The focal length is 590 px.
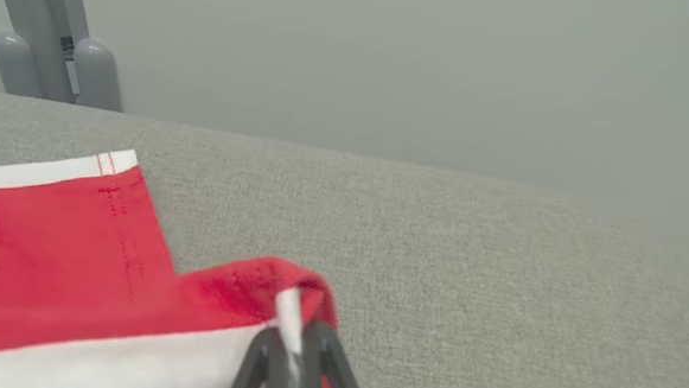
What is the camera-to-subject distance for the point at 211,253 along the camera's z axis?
0.25 meters

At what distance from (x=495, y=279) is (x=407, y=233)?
0.05m

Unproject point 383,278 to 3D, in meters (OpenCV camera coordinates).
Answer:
(0.017, 0.037, 0.261)

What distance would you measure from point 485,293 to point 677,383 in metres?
0.08

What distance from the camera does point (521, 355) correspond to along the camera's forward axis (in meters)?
0.24

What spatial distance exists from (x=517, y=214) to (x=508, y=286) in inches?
2.25

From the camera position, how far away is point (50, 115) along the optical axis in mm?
319

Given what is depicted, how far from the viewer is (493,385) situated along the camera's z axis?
0.23 meters

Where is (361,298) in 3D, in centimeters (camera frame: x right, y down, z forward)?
(0.7, 4.4, 24.9)

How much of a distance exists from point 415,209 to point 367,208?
25 mm

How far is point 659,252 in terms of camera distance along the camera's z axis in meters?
0.31

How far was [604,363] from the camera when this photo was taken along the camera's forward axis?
242 millimetres

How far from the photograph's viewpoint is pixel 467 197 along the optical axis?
32.0 cm

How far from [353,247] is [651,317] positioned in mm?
136

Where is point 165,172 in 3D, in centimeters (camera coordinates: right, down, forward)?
(-9.1, -1.1, 29.6)

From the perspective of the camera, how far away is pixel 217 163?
0.31m

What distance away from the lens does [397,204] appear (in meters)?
0.31
